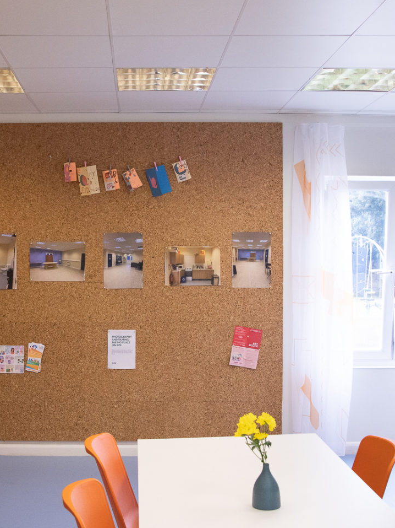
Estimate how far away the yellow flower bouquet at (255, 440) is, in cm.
177.7
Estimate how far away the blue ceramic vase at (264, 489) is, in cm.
178.5
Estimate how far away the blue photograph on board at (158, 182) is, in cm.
410.5
